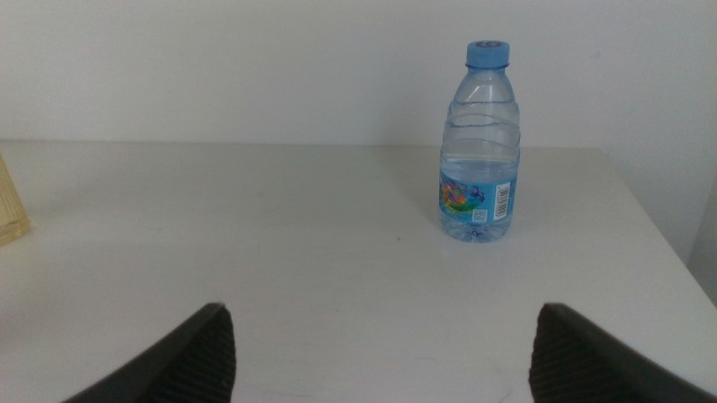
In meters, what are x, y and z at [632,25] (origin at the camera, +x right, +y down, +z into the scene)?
(0.298, -0.191, 0.553)

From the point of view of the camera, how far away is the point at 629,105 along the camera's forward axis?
59.6cm

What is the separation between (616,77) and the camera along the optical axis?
0.582 metres

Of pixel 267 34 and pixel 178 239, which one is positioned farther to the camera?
pixel 267 34

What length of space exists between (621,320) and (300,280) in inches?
9.34

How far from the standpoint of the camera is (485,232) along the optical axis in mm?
434

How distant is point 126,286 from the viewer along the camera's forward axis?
41.2 centimetres

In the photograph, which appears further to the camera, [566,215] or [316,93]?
[316,93]

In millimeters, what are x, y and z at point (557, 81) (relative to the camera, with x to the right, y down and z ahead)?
(231, -139, 592)

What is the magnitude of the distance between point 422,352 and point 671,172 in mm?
469

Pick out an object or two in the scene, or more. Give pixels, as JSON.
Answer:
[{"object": "water bottle", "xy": [481, 147]}]

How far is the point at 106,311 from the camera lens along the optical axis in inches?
15.16

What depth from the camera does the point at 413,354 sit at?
13.21 inches

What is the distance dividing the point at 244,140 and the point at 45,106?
275 millimetres

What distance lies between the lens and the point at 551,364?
108 millimetres

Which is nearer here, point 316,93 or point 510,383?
point 510,383

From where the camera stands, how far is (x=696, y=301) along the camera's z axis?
1.206ft

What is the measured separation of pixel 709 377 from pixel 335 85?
0.473 m
